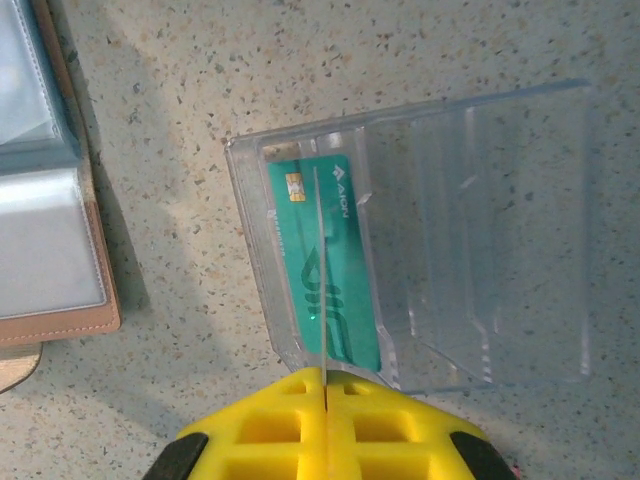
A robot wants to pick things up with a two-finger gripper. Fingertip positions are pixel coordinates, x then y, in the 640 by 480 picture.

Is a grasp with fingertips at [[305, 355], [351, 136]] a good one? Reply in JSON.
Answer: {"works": true}

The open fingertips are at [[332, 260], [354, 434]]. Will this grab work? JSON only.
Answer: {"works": false, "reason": "finger_hits_object"}

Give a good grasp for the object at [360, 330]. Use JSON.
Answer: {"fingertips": [[258, 278], [387, 253]]}

